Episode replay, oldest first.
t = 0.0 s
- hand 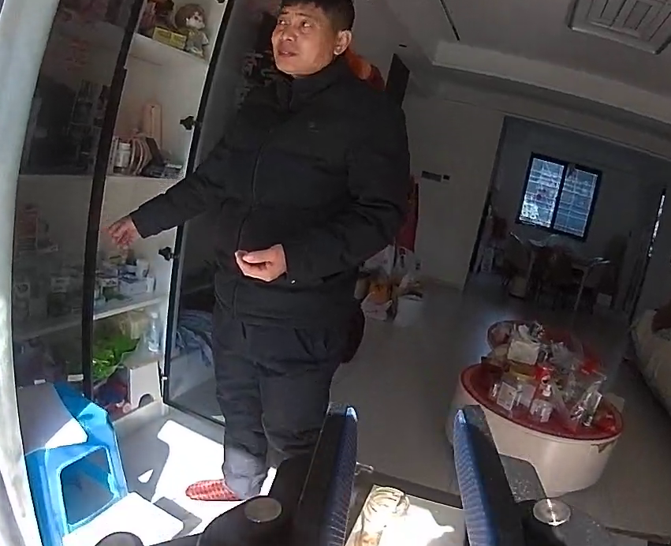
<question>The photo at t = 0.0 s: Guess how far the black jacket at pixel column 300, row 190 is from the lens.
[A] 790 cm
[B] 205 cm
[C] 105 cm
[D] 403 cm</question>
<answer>C</answer>
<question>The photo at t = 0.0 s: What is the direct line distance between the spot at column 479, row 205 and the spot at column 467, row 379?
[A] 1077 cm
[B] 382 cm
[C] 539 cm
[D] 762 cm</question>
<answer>B</answer>
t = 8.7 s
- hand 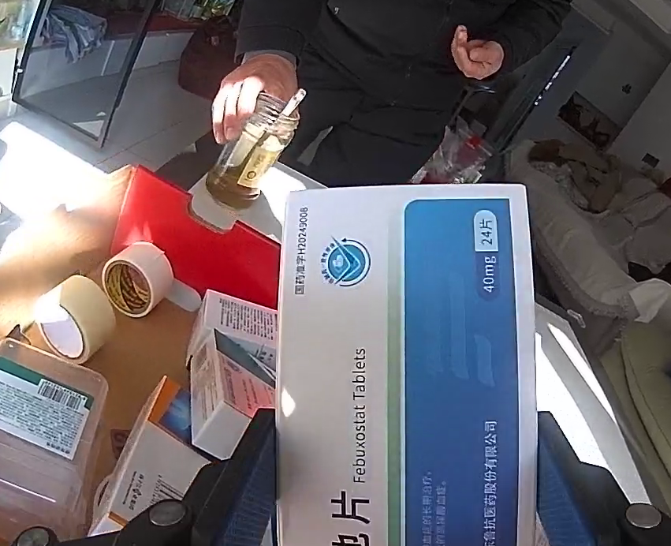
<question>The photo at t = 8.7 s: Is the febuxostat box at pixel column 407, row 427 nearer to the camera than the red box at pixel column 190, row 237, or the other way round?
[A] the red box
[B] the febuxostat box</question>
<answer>B</answer>
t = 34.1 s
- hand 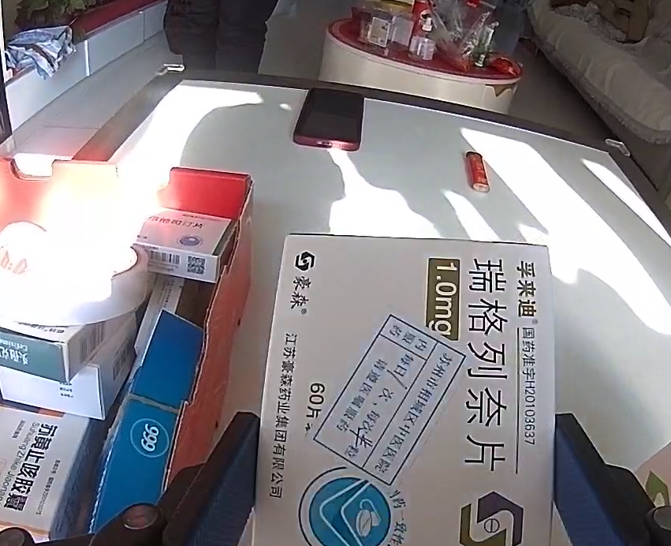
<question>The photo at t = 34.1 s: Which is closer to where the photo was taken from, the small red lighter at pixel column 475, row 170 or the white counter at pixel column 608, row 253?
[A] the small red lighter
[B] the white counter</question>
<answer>B</answer>
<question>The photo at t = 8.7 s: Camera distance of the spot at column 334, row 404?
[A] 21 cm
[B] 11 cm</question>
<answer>B</answer>
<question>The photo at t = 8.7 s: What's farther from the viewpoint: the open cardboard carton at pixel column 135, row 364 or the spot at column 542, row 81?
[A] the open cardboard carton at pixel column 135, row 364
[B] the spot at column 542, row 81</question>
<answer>B</answer>
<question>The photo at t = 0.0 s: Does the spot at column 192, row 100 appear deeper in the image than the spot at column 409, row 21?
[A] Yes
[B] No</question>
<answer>B</answer>
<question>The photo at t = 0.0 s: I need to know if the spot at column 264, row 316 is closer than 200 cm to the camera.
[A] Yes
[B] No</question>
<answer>A</answer>
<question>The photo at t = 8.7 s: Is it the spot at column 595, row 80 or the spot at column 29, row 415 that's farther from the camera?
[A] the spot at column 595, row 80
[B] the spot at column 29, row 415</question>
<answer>A</answer>
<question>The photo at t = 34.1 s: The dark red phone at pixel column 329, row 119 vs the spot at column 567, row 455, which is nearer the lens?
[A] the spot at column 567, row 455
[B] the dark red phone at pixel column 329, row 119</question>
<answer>A</answer>
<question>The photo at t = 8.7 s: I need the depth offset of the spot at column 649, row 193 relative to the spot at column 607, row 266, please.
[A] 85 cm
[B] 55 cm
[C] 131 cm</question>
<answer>A</answer>
